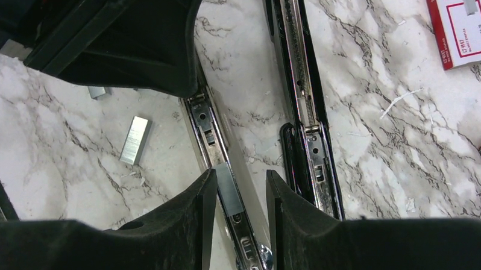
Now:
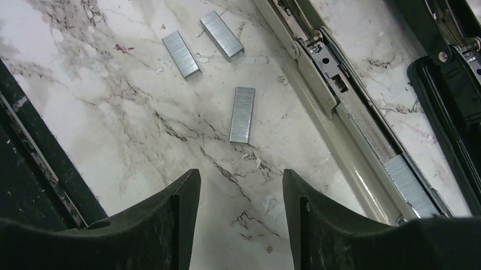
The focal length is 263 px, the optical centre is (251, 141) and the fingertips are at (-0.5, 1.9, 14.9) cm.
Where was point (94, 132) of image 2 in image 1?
[8, 128]
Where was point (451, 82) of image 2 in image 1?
[299, 152]
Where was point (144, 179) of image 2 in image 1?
[46, 177]
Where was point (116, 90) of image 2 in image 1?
[33, 93]
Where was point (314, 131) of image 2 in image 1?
[192, 165]
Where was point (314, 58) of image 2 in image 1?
[193, 113]
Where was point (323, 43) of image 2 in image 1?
[204, 101]
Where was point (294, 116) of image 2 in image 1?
[179, 149]
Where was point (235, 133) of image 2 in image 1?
[125, 154]
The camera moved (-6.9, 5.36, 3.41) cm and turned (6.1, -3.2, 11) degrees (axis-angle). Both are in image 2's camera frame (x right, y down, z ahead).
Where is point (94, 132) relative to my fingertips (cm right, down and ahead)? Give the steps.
Same point in image 1: (8, 128)
Lens distortion: small
Without the rotation = (8, 128) rotated by (-6.1, 3.2, -11) degrees = (36, 199)
Shift in y = 199 - 132 = 67 px
Pixels from centre = 199 - 141 = 58 px
Depth = (focal length * move down - pixels from centre * move ahead) / shift = (263 * 5.36 - 58 * 3.41) / 67 = (1409.68 - 197.78) / 67 = 1211.9 / 67 = 18.1 cm
Right of the camera ≈ -11.0 cm
Down from the camera ≈ -0.6 cm
Offset = (right, down, depth) - fingertips = (-11.0, -0.6, 18.1) - (-0.5, 1.9, 14.9) = (-10.5, -2.5, 3.2) cm
Between the fingers? no
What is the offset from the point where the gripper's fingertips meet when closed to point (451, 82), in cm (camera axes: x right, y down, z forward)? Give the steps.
Same point in image 1: (299, 152)
Lens distortion: small
Without the rotation = (299, 152) rotated by (-6.1, 3.2, -11) degrees = (319, 169)
Shift in x = 319 - 451 = -132 px
Pixels from centre = 319 - 251 = 68 px
Depth = (focal length * move right - pixels from centre * move ahead) / shift = (263 * (-6.9) - 68 * 3.41) / (-132) = (-1814.7 - 231.88) / (-132) = -2046.58 / (-132) = 15.5 cm
Right of the camera ≈ 12.0 cm
Down from the camera ≈ -3.5 cm
Offset = (right, down, depth) - fingertips = (12.0, -3.5, 15.5) - (-0.5, 1.9, 14.9) = (12.5, -5.4, 0.6) cm
Between the fingers? no
